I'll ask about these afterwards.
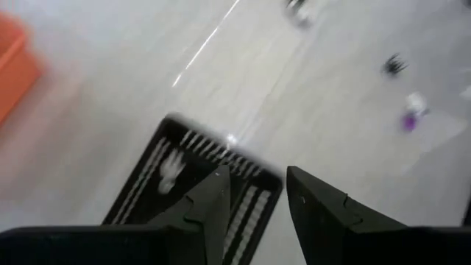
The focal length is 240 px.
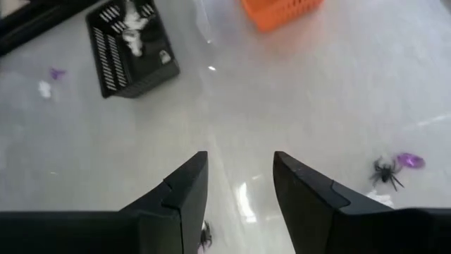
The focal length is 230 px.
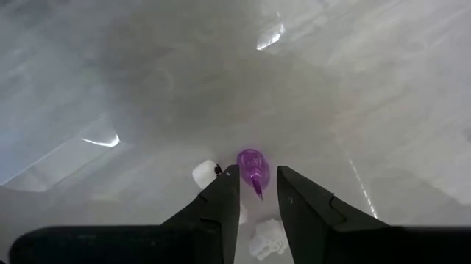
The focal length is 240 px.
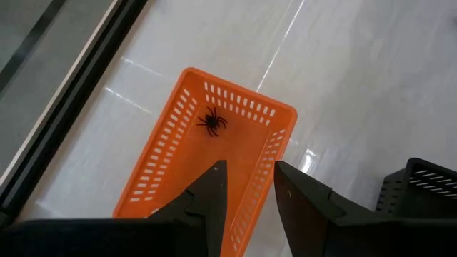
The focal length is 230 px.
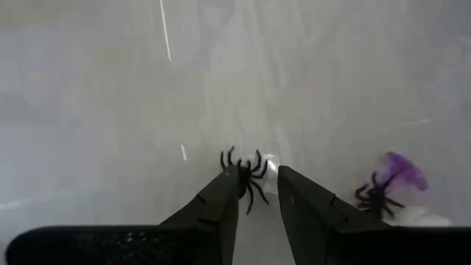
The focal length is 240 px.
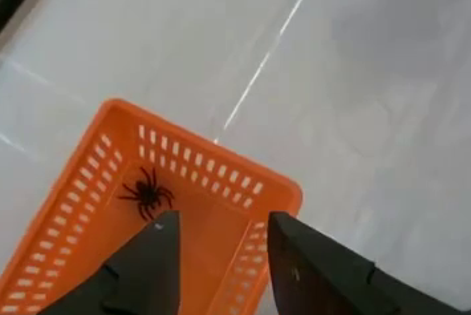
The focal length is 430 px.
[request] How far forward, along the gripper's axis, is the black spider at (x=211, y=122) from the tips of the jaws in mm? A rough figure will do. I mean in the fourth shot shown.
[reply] ~150 mm.
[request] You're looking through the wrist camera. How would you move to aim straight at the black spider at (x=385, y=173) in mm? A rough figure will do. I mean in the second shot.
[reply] Right 159 mm, then down 75 mm.
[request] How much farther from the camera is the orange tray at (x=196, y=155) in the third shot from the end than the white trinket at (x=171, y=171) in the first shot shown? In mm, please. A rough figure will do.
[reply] 38 mm.
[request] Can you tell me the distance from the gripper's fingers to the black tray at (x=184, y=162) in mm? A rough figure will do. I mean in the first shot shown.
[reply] ~129 mm.
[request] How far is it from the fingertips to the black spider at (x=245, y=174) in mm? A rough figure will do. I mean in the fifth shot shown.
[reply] ~12 mm.
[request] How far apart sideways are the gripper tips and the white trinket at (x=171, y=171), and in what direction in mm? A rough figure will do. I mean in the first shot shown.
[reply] Left 71 mm.
